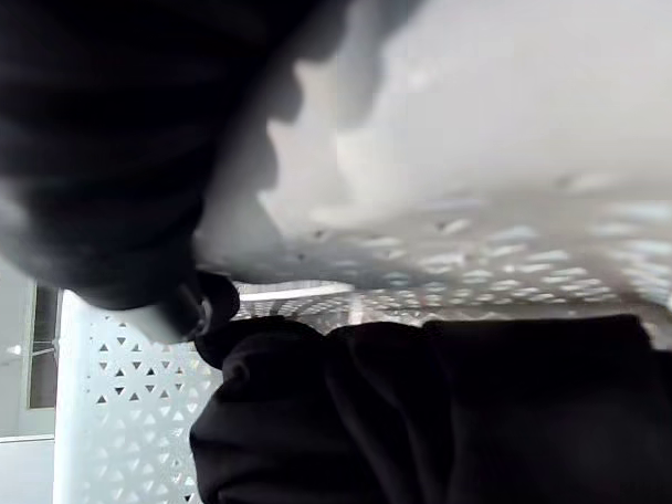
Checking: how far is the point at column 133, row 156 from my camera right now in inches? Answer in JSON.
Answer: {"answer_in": 1.9}
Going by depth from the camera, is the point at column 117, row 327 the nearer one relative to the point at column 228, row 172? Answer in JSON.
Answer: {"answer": false}
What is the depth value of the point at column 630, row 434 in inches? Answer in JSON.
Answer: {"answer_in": 3.6}
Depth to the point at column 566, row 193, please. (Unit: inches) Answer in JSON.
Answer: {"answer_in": 2.4}
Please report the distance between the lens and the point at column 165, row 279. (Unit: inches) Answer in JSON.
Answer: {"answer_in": 3.0}
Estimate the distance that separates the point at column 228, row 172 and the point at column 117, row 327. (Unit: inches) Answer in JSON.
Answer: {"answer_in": 6.5}
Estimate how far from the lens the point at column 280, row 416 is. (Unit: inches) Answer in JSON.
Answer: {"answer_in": 4.9}
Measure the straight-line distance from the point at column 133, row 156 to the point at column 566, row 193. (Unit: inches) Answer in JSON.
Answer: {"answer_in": 2.8}
